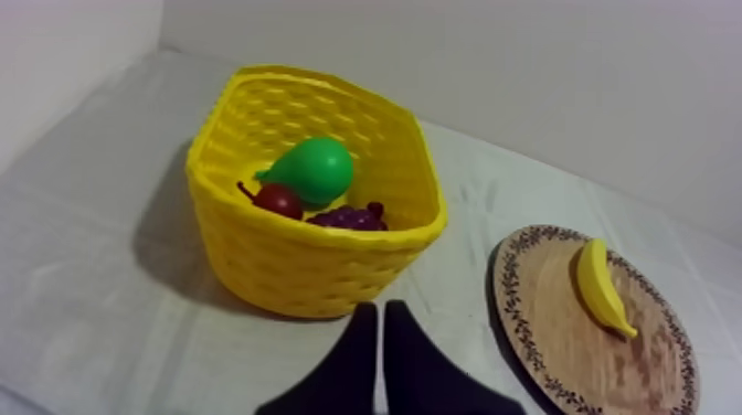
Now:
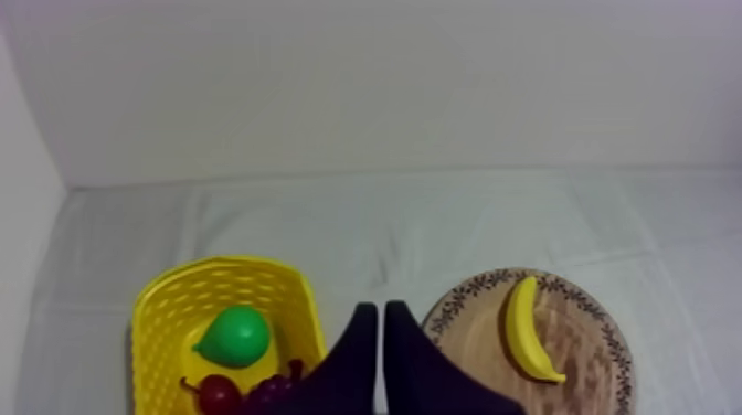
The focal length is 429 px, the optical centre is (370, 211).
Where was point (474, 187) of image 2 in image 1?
[547, 177]
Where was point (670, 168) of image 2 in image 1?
[717, 233]
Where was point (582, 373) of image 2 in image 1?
[647, 342]
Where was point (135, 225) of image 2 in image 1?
[220, 88]
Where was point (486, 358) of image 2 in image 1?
[557, 292]
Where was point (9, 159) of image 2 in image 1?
out of view
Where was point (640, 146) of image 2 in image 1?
[696, 195]
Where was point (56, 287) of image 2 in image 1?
[117, 98]
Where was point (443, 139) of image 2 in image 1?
[531, 117]
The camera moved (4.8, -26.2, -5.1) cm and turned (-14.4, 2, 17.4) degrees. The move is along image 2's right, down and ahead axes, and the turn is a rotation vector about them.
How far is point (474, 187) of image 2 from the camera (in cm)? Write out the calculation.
Same point in image 1: (547, 177)
Lens distortion: too large to triangulate
Depth by eye ≈ 68.7 cm
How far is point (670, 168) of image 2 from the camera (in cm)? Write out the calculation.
Same point in image 1: (717, 233)
Lens distortion: too large to triangulate
Depth by eye ≈ 75.2 cm
